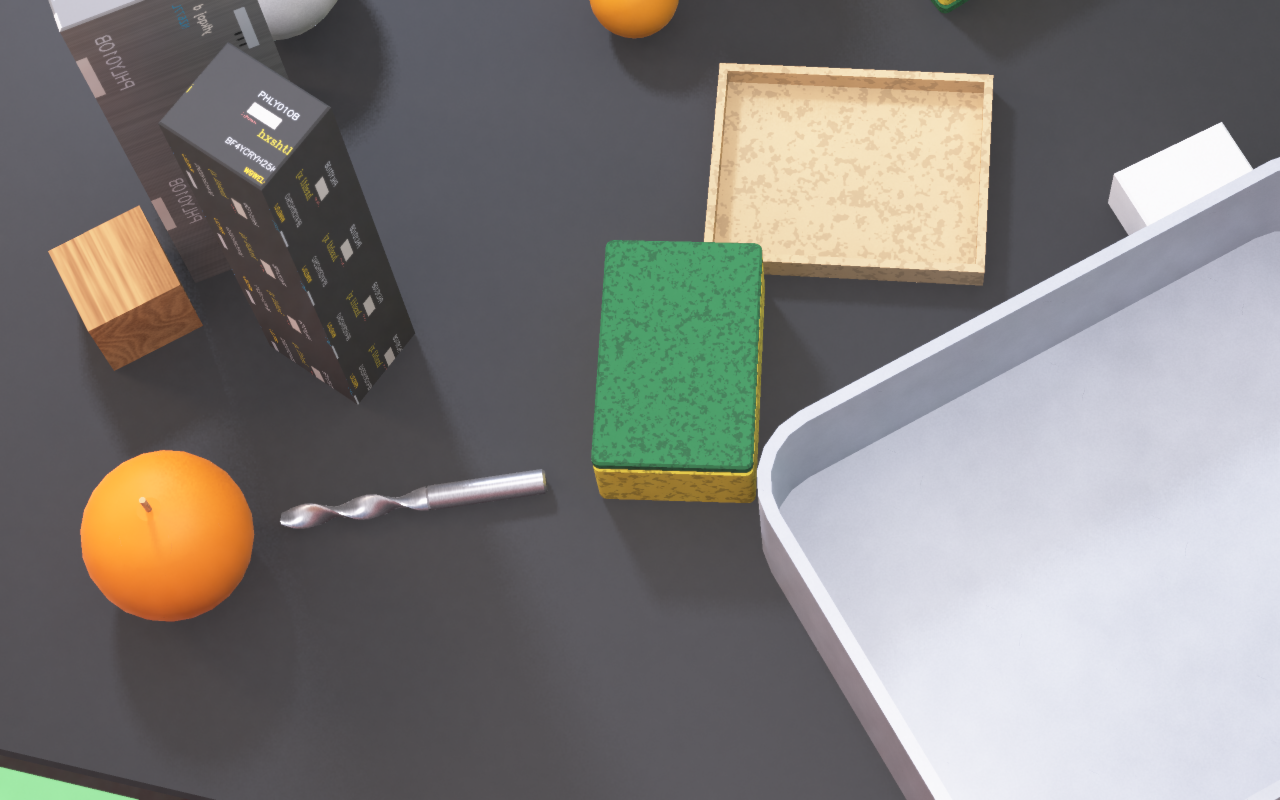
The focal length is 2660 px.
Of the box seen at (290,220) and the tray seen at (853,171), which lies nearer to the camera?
The box

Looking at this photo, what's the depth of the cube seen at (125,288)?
42.1 in

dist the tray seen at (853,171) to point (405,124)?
7.6 in

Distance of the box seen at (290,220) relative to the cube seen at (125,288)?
6.1 in

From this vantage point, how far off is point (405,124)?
44.7 in

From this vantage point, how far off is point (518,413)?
42.6 in

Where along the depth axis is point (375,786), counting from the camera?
40.4 in

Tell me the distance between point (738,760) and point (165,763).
8.8 in

